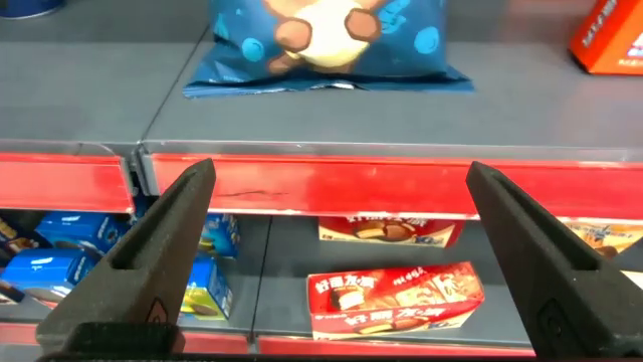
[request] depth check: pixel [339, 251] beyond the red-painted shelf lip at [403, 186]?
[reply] Yep.
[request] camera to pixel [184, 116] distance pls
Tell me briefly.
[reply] The camera sees pixel [184, 116] at a depth of 217 millimeters.
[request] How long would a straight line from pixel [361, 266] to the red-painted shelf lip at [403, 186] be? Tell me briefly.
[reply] As the crow flies, pixel [361, 266] to the red-painted shelf lip at [403, 186] is 378 millimeters.
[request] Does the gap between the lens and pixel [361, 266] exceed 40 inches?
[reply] Nope.
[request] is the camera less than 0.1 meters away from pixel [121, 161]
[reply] Nope.
